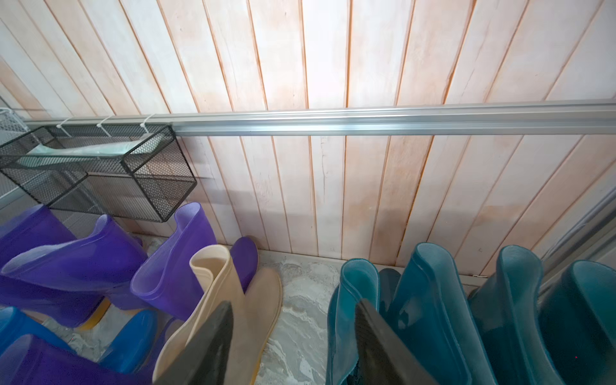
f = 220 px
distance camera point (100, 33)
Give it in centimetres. 38.4 centimetres.
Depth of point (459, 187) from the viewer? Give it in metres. 0.390 metres.
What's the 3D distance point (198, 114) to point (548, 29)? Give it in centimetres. 52.0 centimetres.
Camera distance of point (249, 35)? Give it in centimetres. 33.8 centimetres.
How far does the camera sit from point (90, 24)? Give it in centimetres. 37.8 centimetres.
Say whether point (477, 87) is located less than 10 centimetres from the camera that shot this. No.
